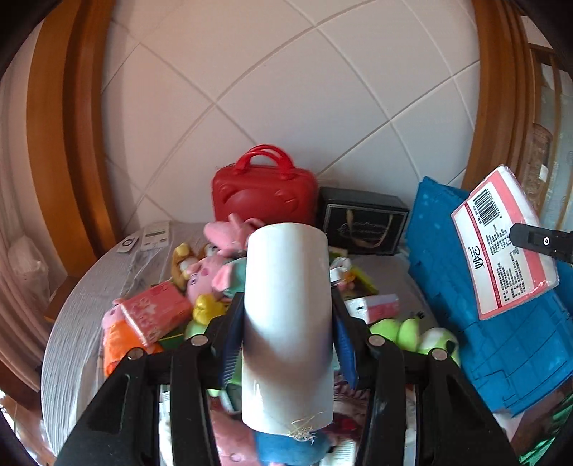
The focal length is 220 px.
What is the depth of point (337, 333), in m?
0.094
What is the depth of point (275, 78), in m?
0.532
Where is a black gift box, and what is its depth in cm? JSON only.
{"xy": [362, 224], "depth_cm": 61.4}
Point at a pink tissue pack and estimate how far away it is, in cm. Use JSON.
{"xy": [158, 315], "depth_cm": 31.7}
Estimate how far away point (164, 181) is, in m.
0.666
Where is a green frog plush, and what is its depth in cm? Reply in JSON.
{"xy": [415, 332], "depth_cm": 30.0}
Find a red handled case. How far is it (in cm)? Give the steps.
Pixel: (263, 195)
Edge pixels: (211, 180), (318, 187)
Span in pixels = √((318 − 211)² + (187 − 180)²) = 107 px
Physical span ≈ 29.2 cm
Distance from the camera = focal length × physical span / span in pixels = 220 × 29.2 / 107 = 60.0 cm
